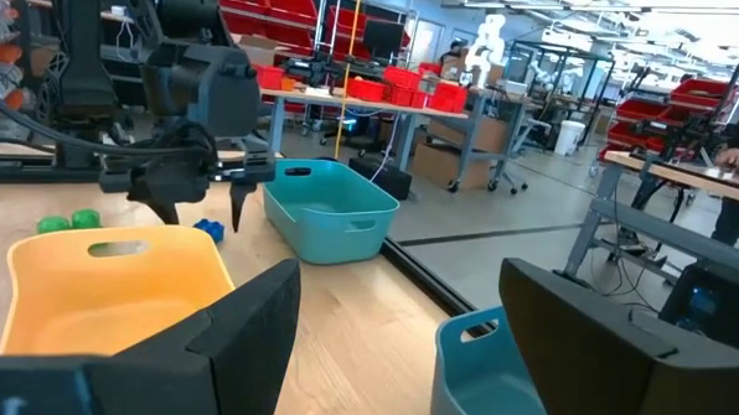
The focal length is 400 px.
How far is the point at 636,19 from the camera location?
4.596m

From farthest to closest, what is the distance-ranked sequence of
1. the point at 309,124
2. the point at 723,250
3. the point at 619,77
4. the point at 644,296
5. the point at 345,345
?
the point at 619,77 → the point at 309,124 → the point at 644,296 → the point at 723,250 → the point at 345,345

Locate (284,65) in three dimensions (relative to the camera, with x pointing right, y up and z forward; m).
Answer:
(-0.571, 0.956, 2.656)

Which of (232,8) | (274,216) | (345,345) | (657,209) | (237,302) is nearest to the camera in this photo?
(237,302)

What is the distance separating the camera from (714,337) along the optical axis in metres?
1.770

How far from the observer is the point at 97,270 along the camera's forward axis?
0.323m

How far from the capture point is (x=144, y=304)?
35.0 centimetres

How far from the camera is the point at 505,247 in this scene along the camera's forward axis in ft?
8.945

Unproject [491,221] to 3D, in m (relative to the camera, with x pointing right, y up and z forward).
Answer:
(0.955, -0.106, 3.155)

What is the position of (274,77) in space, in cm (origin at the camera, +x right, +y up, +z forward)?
(-57.4, 78.5, 238.8)

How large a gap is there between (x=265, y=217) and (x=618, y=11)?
5411 millimetres

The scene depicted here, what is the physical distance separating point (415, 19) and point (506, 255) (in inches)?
116.88

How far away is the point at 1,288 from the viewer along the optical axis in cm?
34.5

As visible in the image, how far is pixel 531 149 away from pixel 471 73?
2.545 metres

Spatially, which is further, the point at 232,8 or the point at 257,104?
the point at 232,8

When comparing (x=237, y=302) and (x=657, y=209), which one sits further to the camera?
(x=657, y=209)

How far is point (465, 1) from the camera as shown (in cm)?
466.2

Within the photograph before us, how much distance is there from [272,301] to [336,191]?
1.821ft

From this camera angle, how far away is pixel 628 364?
62 mm

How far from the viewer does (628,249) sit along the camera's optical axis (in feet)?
8.151

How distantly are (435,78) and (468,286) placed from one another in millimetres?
1684

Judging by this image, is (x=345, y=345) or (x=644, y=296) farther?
(x=644, y=296)

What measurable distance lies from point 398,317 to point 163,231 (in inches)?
9.66
